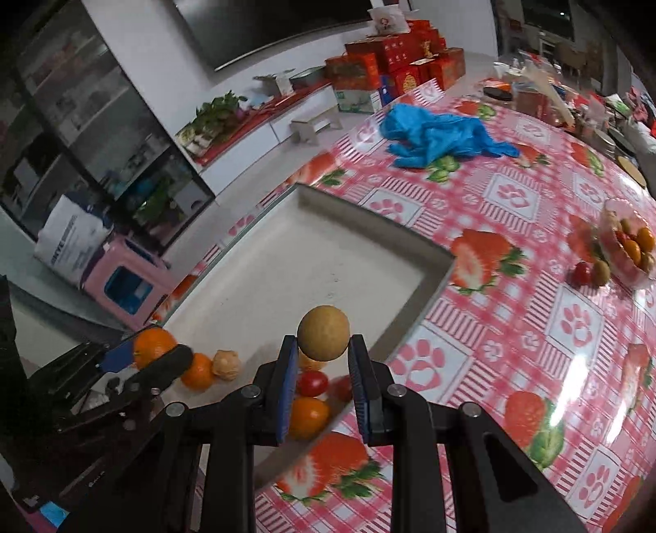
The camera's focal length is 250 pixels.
### Depth check: which is nearer the camera, the spot at pixel (345, 401) or the spot at pixel (117, 266)?
a) the spot at pixel (345, 401)
b) the spot at pixel (117, 266)
a) the spot at pixel (345, 401)

### how far away is the spot at pixel (171, 301) from the spot at pixel (396, 251)
a) 266 mm
b) 123 mm
a) 266 mm

### How far from the camera would you say the spot at pixel (396, 251) is?
a) 242 mm
b) 1282 mm
c) 421 mm
d) 735 mm
a) 242 mm

### How much farther into the scene does the spot at pixel (244, 98) lie than the spot at pixel (242, 327)?
a) 1001 mm
b) 691 mm
a) 1001 mm

### What's the distance between the spot at pixel (117, 266) and the spot at pixel (459, 126)?
a) 708 mm
b) 1232 mm
b) 1232 mm

### Estimate depth: the spot at pixel (171, 301).
a) 158 mm
b) 271 mm
b) 271 mm

